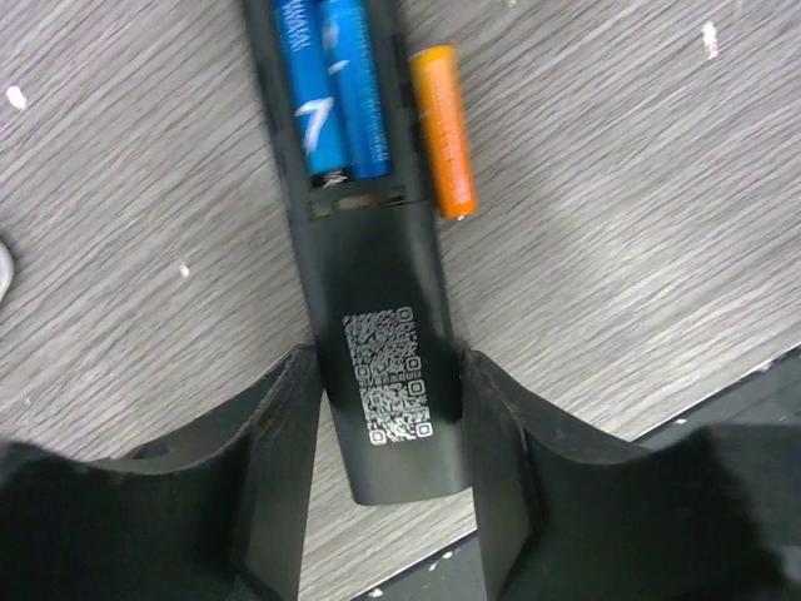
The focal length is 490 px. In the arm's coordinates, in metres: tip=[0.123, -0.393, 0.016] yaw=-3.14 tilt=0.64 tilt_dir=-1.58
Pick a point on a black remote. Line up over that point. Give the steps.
Black remote: pixel (377, 314)
Where the gripper would land: (390, 363)
Offset right in the picture ≈ -0.004 m
Offset up in the picture ≈ 0.019 m
Picture right, in the arm's axes = (cos(yaw), sin(yaw)) = (cos(-3.14), sin(-3.14)) = (-1.000, -0.002)
Picture up, in the arm's axes = (-sin(yaw), cos(yaw)) = (0.002, -1.000)
Move = offset right · picture right + offset up · picture up = -0.004 · (-1.000, -0.002) + 0.019 · (0.002, -1.000) = (0.004, -0.019) m
Target = tip + move = (0.123, -0.393) + (0.004, -0.019) = (0.127, -0.412) m
Distance to move = √(0.004² + (-0.019)²) = 0.019 m
Already lined up (within 0.02 m)? 0.019 < 0.02, so yes
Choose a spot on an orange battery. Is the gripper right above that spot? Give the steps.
Orange battery: pixel (444, 132)
Where the gripper would land: (390, 363)
Offset right in the picture ≈ 0.013 m
Offset up in the picture ≈ 0.066 m
Picture right, in the arm's axes = (cos(yaw), sin(yaw)) = (cos(-3.14), sin(-3.14)) = (-1.000, -0.002)
Picture up, in the arm's axes = (-sin(yaw), cos(yaw)) = (0.002, -1.000)
Move = offset right · picture right + offset up · picture up = 0.013 · (-1.000, -0.002) + 0.066 · (0.002, -1.000) = (-0.013, -0.066) m
Target = tip + move = (0.123, -0.393) + (-0.013, -0.066) = (0.110, -0.459) m
Distance to move = √((-0.013)² + (-0.066)²) = 0.067 m
Lined up (within 0.02 m)? 0.067 ≥ 0.02, so no
